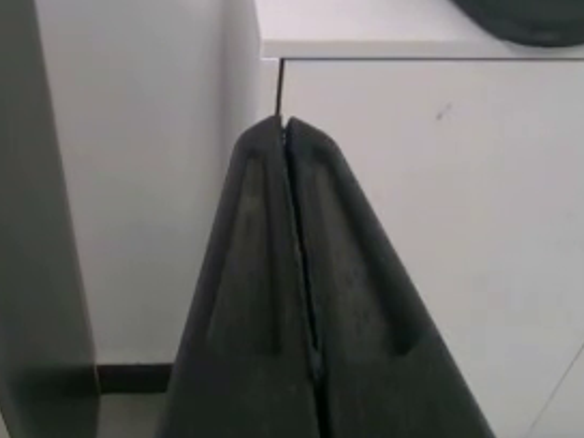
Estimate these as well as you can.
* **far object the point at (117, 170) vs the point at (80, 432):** point at (80, 432)
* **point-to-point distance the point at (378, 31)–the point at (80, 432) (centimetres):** 74.3
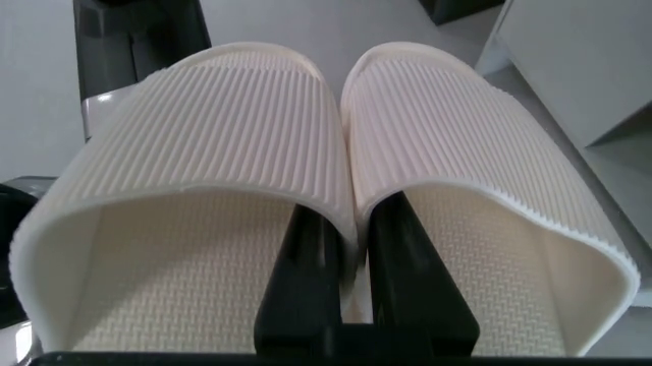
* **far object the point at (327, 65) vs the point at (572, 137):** point at (327, 65)
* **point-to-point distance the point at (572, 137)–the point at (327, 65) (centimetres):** 59.0
